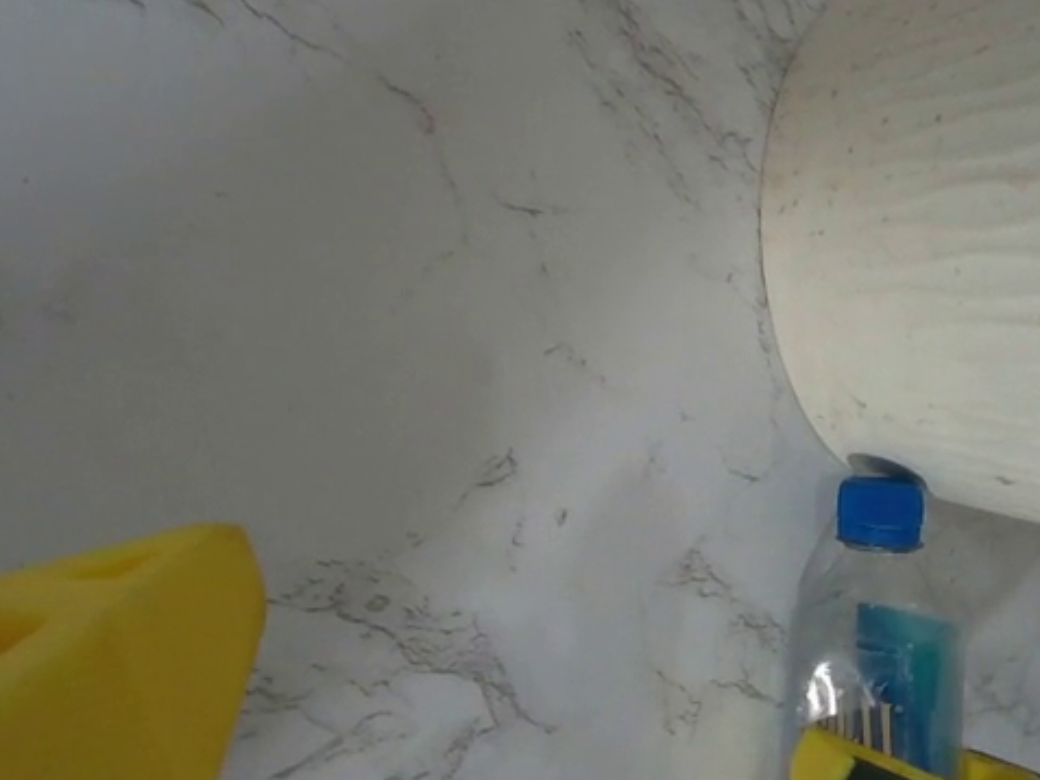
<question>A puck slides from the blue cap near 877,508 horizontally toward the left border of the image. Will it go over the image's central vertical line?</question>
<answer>Yes</answer>
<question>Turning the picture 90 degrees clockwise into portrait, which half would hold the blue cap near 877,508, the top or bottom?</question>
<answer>Bottom</answer>
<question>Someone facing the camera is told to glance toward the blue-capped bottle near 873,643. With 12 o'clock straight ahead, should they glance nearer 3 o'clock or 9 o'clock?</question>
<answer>9 o'clock</answer>
